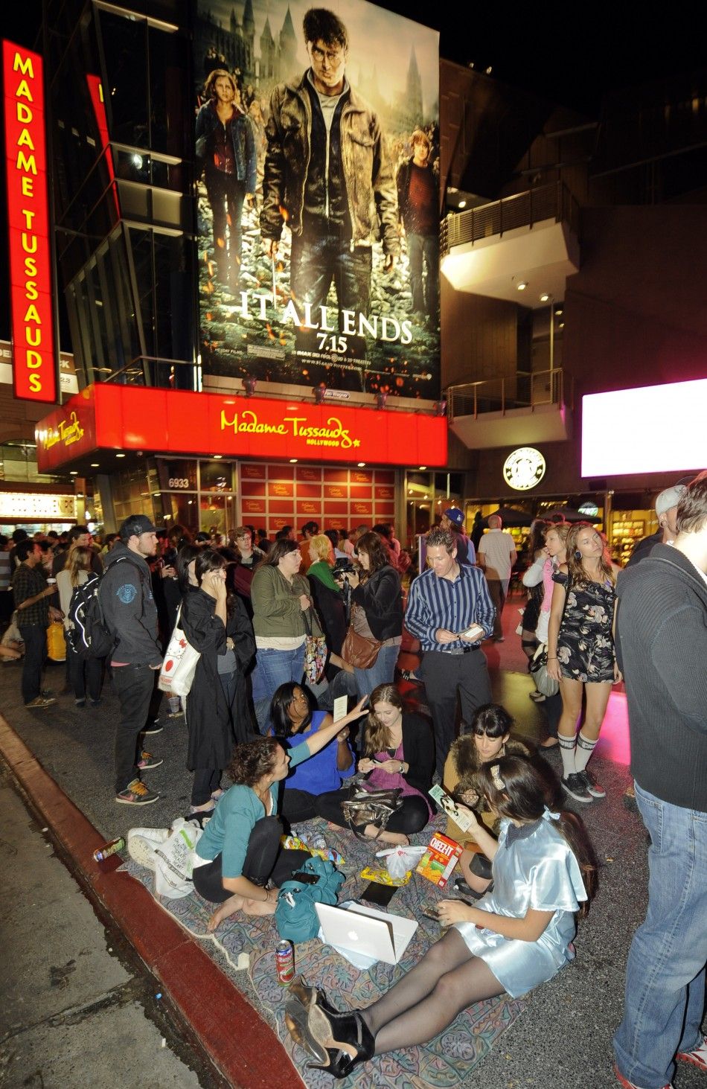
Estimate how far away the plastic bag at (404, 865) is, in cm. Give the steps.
Edges: (376, 856), (426, 849)
True span across the line of sight ≈ 32.0 cm
Apparent span = √((426 - 376)² + (856 - 849)²) = 50 px
Focal length ≈ 570 px
Distance from the camera = focal length × true span / apparent span = 570 × 32.0 / 50 = 364.8 cm
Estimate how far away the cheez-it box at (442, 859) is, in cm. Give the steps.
Edges: (450, 838), (428, 880)
True span across the line of sight ≈ 28.3 cm
Apparent span = √((450 - 428)² + (880 - 838)²) = 47 px
Distance from the camera = focal length × true span / apparent span = 570 × 28.3 / 47 = 343.2 cm
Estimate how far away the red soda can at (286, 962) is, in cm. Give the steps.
Edges: (284, 939), (286, 985)
True span across the line of sight ≈ 21.6 cm
Apparent span = √((286 - 284)² + (985 - 939)²) = 46 px
Distance from the camera = focal length × true span / apparent span = 570 × 21.6 / 46 = 267.7 cm
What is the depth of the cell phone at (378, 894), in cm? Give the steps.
Edges: (362, 892), (392, 898)
True span across the line of sight ≈ 17.5 cm
Apparent span = √((392 - 362)² + (898 - 892)²) = 31 px
Distance from the camera = focal length × true span / apparent span = 570 × 17.5 / 31 = 321.8 cm
